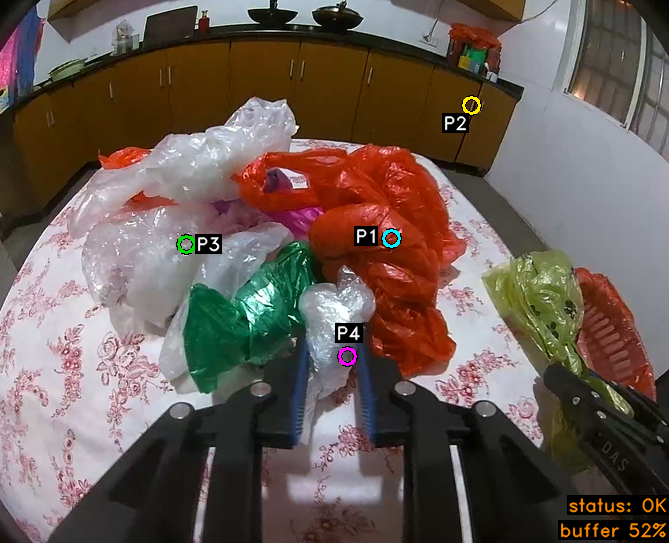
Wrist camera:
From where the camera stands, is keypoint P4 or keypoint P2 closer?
keypoint P4

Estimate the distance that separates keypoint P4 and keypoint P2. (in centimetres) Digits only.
192

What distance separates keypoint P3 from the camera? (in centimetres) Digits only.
12

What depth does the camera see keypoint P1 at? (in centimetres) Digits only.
12

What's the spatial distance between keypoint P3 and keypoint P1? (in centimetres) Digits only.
10

